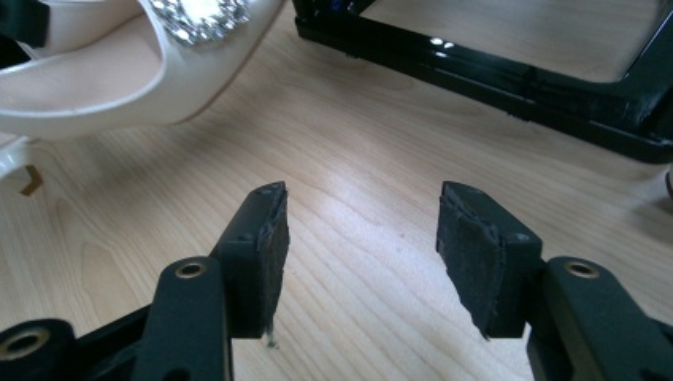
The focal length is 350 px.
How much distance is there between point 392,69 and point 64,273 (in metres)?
0.256

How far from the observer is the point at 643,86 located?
17.4cm

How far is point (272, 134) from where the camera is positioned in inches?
9.43

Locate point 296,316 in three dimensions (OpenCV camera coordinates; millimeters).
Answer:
(-19, 61, 167)

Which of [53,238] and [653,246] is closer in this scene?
[653,246]

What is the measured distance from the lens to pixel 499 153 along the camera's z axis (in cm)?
18.9

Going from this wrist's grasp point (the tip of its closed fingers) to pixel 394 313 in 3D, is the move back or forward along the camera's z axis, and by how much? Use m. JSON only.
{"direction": "forward", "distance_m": 0.045}

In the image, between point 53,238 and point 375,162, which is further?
point 53,238

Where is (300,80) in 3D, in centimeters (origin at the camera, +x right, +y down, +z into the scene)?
(-2.7, -8.4, 26.4)

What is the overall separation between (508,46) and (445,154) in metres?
0.098

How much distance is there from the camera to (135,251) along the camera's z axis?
0.213 m

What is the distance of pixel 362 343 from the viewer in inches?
6.04

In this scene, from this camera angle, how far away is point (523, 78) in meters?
0.197

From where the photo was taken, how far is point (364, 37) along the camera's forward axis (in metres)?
0.254

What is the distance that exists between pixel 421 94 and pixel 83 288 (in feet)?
0.798

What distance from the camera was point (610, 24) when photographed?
220 mm

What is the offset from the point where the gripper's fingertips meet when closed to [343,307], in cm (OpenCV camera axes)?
(-0.5, 4.9, 5.2)

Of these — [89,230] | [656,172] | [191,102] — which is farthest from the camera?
[89,230]

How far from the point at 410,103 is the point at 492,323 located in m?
0.172

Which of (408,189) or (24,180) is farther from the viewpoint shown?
(24,180)

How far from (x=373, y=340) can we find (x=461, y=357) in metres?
0.037

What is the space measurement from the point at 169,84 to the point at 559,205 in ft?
0.683

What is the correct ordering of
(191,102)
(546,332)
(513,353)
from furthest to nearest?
(191,102), (513,353), (546,332)

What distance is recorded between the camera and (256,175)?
8.77 inches

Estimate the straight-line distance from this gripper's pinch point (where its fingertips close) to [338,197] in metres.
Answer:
0.086

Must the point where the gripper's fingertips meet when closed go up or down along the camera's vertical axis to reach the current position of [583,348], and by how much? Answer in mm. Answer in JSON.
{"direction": "down", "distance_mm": 17}

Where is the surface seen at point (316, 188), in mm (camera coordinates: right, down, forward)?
(-11, -1, 205)
